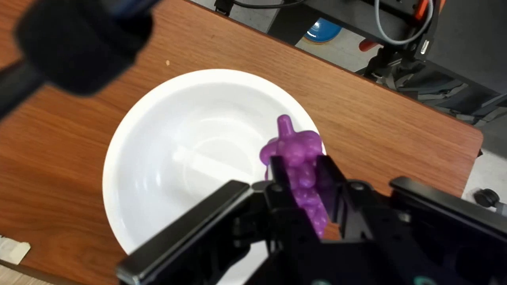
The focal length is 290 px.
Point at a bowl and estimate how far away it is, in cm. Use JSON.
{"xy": [158, 130], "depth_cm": 29.3}
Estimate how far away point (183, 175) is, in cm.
32.6
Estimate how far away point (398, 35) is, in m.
0.406
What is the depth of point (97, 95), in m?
0.317
